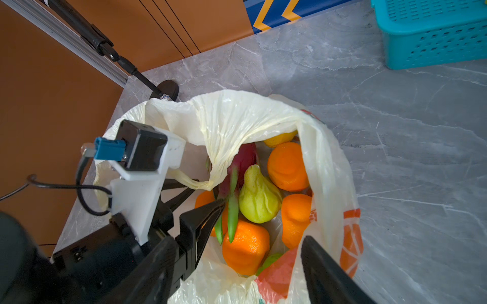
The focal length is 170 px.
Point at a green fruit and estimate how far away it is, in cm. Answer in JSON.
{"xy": [261, 197], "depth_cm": 25.2}
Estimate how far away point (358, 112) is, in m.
0.298
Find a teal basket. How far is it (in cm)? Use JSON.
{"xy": [433, 32], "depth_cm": 21.5}
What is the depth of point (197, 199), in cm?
30.0
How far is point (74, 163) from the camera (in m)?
0.592
